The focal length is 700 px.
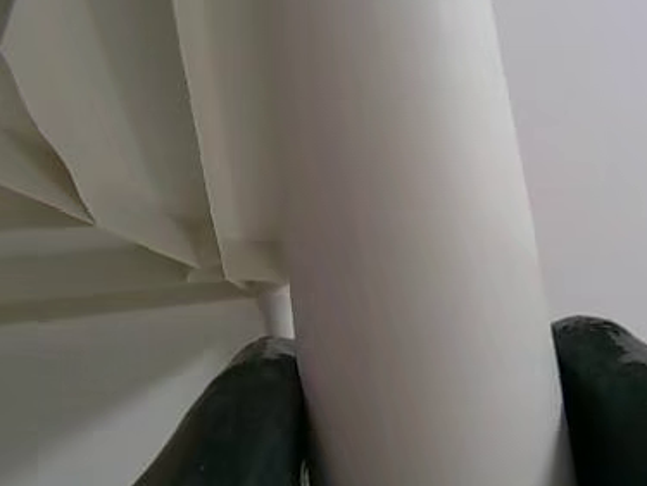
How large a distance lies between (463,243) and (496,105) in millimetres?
17

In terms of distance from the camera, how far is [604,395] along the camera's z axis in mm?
67

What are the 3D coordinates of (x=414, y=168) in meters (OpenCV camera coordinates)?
(0.010, -0.008, 0.074)

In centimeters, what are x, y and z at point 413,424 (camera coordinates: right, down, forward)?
(0.9, 1.8, 6.9)

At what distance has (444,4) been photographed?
78 millimetres

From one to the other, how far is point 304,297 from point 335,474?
0.067 feet

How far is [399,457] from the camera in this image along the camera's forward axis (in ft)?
0.23

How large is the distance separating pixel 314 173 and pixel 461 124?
0.056 ft

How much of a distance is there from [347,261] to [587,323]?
3.3 cm

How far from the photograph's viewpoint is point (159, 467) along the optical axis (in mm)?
70

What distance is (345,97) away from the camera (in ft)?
0.25

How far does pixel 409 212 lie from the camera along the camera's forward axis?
0.240 ft

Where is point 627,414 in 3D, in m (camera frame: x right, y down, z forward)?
(0.029, 0.016, 0.064)

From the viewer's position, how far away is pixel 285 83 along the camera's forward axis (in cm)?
8.1

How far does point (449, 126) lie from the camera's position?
7.5 cm

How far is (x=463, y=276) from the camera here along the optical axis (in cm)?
7.2
